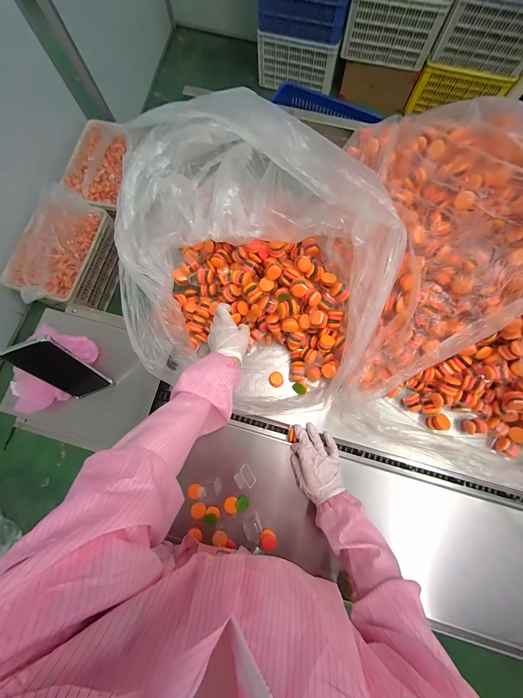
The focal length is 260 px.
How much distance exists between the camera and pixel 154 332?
0.52 m

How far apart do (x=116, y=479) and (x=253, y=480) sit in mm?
301

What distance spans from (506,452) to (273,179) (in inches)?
27.34

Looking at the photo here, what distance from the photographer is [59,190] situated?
1.21m

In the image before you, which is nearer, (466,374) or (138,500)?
(138,500)

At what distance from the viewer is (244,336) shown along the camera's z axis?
1.606 feet

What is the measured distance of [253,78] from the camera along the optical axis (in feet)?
6.68

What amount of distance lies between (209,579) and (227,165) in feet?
1.92

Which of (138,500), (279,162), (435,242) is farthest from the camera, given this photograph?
(435,242)

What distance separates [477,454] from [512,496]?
158 mm

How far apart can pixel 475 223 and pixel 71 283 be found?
143.9 cm

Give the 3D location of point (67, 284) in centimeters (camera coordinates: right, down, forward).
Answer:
(-88.7, -29.3, 118.9)

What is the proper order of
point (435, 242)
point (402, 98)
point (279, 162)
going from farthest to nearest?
point (402, 98) > point (435, 242) > point (279, 162)

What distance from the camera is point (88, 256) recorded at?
1.21 meters

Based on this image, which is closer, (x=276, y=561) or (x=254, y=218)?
(x=276, y=561)

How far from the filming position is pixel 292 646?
0.712 feet

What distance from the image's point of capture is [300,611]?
0.798ft

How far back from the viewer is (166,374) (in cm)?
53.5

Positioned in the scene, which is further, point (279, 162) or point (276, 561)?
point (279, 162)

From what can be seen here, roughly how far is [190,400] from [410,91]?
2204mm

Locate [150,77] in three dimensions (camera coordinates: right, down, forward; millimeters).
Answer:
(-737, -1800, 1726)

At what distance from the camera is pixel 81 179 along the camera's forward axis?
124.2 centimetres

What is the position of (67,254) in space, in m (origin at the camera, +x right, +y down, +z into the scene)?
(-0.864, -0.421, 1.160)
